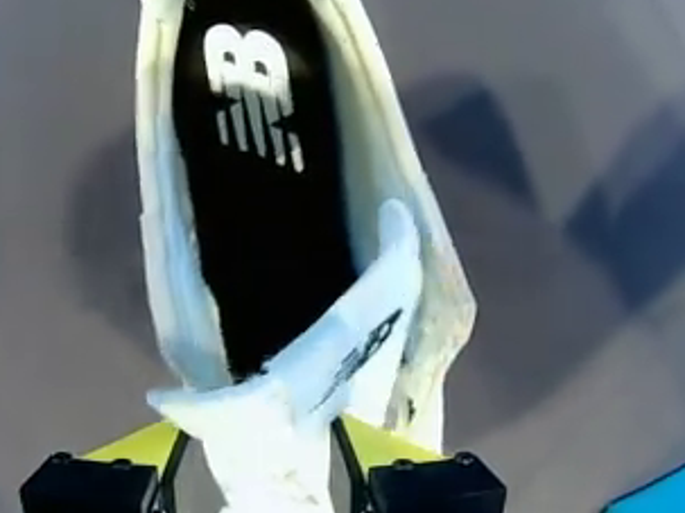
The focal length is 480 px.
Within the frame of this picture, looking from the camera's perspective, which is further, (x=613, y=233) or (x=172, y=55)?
(x=613, y=233)

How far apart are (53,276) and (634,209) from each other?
0.317 m

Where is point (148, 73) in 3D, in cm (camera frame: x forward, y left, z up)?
(12.0, 5.4, 5.2)

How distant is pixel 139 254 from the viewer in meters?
0.207

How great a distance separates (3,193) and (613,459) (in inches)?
15.86

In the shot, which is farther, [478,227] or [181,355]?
[478,227]

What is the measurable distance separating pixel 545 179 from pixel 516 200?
2.1 centimetres

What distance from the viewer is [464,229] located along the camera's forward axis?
8.96 inches

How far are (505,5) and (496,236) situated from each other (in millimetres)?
119

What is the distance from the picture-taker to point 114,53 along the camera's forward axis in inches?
7.53

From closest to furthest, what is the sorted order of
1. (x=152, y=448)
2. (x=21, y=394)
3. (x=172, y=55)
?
(x=152, y=448) → (x=172, y=55) → (x=21, y=394)

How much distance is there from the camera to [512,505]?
260mm

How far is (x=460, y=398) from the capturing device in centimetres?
24.1

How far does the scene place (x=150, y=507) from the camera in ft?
0.244

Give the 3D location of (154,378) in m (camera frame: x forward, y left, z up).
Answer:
(0.217, 0.091, -0.061)

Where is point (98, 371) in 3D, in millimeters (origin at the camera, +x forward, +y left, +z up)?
(213, 120, -60)

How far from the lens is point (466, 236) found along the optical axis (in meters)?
0.228

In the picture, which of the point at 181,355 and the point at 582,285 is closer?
the point at 181,355

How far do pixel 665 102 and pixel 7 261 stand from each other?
1.265ft

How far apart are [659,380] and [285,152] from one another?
0.283 meters

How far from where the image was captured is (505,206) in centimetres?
22.9

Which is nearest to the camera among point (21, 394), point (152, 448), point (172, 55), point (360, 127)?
point (152, 448)

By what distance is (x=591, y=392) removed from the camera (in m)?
0.255
